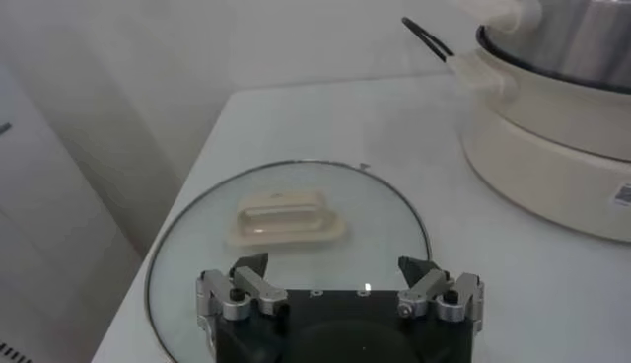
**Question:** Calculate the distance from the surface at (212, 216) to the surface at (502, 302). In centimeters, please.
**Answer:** About 30.9 cm apart.

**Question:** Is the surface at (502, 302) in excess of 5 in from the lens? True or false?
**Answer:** true

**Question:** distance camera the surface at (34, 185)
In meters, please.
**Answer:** It's roughly 0.514 m from the lens.

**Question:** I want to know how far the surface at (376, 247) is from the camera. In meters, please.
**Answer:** Estimated at 0.329 m.

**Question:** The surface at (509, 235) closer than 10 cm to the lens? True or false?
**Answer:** false

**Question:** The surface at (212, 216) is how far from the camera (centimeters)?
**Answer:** Around 38.1 cm.

